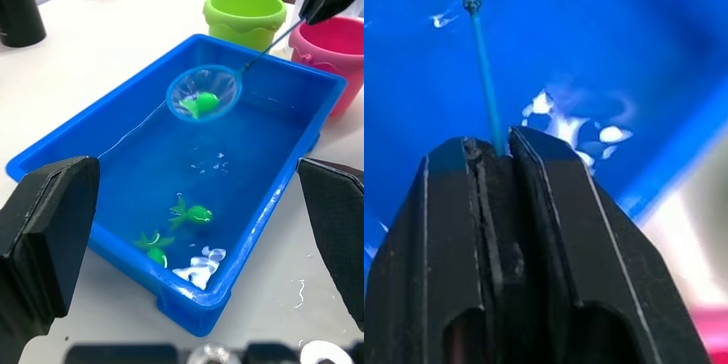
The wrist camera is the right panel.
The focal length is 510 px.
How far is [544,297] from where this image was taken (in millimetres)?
64

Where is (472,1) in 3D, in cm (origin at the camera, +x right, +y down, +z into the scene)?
(-2.4, -5.9, 16.1)

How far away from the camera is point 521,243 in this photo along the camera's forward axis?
68mm

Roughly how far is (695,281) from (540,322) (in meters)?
0.169

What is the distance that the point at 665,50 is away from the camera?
0.722 ft

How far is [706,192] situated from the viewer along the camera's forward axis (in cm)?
22.3

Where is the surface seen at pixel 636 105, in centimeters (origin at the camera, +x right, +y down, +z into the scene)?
(3.6, -3.2, 21.7)

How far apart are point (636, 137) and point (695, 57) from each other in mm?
43

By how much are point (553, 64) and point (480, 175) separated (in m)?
0.146

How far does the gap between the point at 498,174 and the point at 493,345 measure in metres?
0.026

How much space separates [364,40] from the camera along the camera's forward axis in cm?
20.8

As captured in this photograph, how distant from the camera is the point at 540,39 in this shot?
213 millimetres

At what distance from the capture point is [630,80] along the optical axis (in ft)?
0.714

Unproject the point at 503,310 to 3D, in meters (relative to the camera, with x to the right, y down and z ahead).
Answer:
(-0.005, 0.015, 0.062)

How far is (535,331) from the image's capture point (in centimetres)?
6.5

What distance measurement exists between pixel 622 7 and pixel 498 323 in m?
0.187

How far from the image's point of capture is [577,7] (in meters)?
0.217
